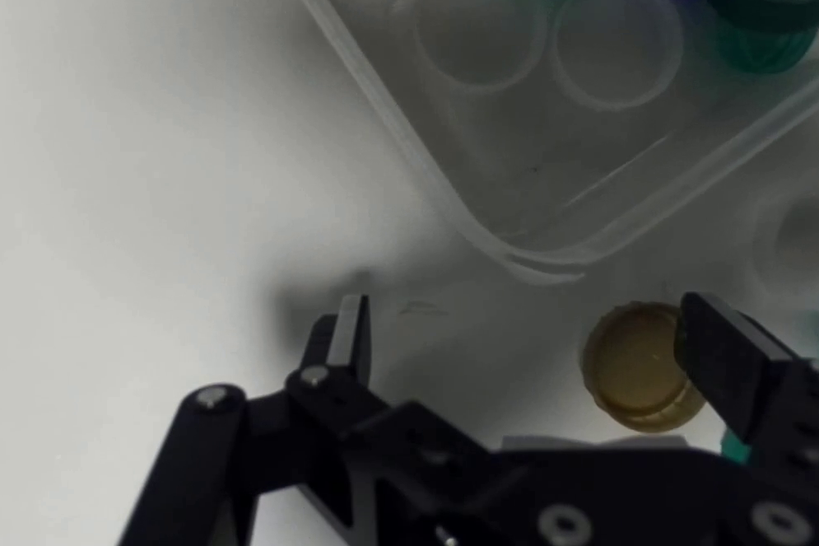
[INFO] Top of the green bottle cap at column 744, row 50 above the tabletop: 2.2 cm
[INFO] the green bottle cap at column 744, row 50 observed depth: 17.2 cm
